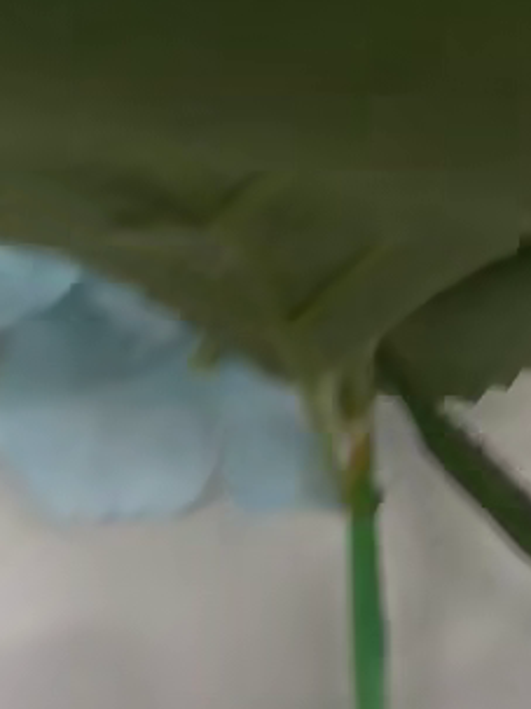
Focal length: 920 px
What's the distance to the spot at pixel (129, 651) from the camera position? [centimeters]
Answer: 15.8 centimeters from the camera.
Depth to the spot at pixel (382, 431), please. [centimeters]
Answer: Roughly 16.7 centimeters from the viewpoint.
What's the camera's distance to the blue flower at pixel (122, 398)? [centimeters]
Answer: The depth is 15.5 centimeters.
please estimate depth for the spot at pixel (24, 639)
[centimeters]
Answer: Somewhere near 15.4 centimeters.
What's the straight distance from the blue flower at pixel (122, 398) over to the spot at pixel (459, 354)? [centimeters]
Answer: Approximately 6.1 centimeters.
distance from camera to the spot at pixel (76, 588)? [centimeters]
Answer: 15.6 centimeters from the camera.
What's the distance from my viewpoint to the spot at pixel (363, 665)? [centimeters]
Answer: Close to 16.9 centimeters.
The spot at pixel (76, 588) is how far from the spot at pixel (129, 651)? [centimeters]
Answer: Somewhere around 1.4 centimeters.
